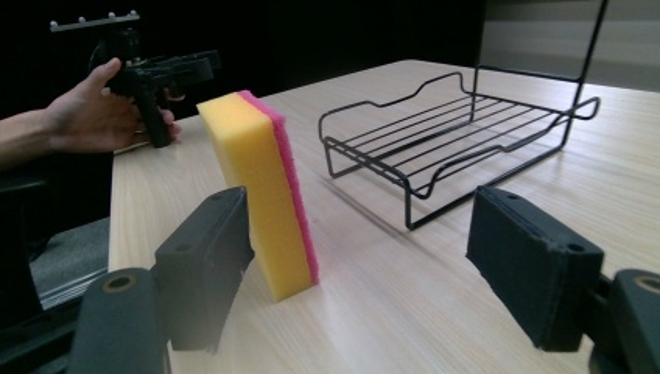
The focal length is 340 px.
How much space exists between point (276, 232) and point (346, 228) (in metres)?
0.088

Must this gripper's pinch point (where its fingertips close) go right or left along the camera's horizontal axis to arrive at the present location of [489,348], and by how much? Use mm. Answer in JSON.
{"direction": "right", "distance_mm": 69}

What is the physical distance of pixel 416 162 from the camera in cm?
32.8

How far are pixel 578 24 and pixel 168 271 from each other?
158.9cm

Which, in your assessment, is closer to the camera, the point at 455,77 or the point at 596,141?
the point at 596,141

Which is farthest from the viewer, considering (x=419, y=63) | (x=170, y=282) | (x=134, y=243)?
(x=419, y=63)

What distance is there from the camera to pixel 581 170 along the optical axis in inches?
11.17

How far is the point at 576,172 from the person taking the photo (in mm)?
283

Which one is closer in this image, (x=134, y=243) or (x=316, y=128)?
(x=134, y=243)

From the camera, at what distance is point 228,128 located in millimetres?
152

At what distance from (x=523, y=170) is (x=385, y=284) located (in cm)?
17.9

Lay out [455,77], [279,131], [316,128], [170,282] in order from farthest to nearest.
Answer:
[455,77]
[316,128]
[279,131]
[170,282]

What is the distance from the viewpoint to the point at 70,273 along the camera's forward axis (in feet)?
4.117

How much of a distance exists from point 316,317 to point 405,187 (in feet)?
0.324

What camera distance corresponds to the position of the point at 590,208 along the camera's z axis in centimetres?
24.1

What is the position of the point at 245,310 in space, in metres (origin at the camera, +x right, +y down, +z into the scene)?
(-0.050, 0.075, 0.202)

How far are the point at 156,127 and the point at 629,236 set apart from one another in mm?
492

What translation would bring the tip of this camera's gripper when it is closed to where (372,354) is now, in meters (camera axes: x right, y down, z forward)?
(0.013, 0.077, 0.056)

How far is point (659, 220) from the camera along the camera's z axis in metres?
0.222

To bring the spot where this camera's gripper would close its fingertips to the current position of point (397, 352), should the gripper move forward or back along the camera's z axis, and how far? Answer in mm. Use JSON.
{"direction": "forward", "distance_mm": 55}

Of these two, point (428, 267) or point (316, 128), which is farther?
point (316, 128)

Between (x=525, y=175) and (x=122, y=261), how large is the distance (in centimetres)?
33.4

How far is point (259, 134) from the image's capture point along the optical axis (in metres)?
0.153

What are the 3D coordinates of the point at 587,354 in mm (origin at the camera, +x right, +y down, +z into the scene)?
(120, 78, 157)

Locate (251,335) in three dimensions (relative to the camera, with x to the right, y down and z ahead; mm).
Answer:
(-43, 83, 187)

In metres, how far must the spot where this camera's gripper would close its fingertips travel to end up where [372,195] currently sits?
0.181

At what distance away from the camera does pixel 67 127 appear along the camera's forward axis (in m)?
0.402
